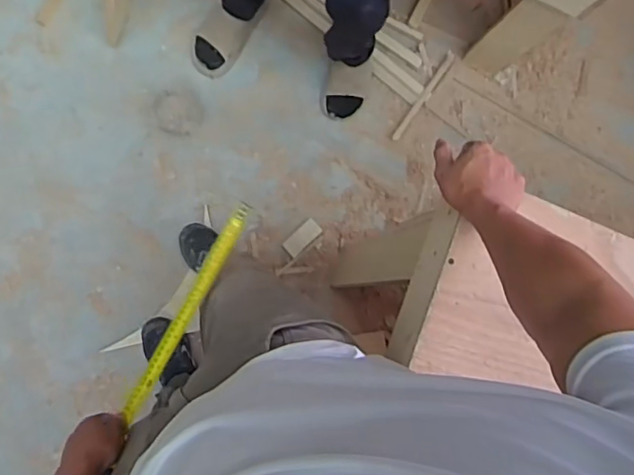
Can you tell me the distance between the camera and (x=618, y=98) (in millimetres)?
1766

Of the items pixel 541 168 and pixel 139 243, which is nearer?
pixel 139 243

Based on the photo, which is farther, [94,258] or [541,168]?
[541,168]

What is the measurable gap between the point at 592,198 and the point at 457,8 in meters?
0.69

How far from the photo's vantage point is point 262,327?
0.72 m

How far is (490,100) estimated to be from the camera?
1.68 metres

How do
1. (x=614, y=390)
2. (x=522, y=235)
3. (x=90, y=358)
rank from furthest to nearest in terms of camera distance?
(x=90, y=358)
(x=522, y=235)
(x=614, y=390)

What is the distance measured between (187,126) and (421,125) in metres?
0.64

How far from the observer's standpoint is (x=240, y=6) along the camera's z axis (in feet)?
4.77

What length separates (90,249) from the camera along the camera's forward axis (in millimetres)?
1436

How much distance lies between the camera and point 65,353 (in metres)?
1.41

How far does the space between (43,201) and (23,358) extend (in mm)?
391

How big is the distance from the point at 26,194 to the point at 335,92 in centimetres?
83.9

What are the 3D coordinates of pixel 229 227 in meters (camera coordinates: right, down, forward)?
(-0.134, -0.016, 0.868)

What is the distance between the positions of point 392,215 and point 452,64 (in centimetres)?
46.7

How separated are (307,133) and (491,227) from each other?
981 millimetres

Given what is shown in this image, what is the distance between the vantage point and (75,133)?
4.777 ft

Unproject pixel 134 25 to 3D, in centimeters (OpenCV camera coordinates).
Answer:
(-48.3, -55.9, 149.9)

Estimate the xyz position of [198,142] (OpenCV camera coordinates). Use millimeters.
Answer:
(-311, -251, 1496)

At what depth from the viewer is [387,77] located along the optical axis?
1.58 metres

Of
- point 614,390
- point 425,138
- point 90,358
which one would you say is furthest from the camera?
point 425,138

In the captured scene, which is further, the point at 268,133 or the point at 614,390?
the point at 268,133

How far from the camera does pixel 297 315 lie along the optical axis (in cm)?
76.9
